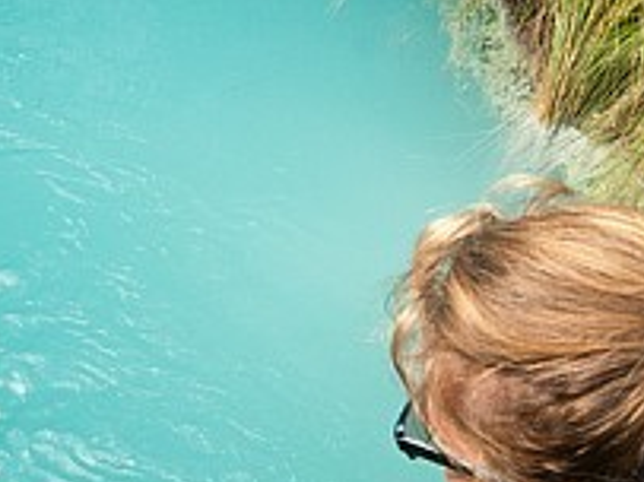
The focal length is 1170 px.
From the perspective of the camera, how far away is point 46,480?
119 inches

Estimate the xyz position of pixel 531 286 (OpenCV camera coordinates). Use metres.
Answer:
(0.15, 0.03, 0.84)

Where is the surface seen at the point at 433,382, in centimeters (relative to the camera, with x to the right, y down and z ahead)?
(9, 11, 93)

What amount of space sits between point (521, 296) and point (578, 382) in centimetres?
7

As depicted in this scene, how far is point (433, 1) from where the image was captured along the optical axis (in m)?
4.92

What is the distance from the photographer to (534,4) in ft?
14.4

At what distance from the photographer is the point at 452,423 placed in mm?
925

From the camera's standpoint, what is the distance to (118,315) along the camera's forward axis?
3.47m

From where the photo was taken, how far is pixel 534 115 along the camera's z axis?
13.4 feet

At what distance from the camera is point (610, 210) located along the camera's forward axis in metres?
0.86

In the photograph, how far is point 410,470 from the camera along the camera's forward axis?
307cm

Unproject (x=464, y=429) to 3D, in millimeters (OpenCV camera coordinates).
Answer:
(108, 142, 912)

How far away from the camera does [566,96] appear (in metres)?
3.99

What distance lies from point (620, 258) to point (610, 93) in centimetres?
329
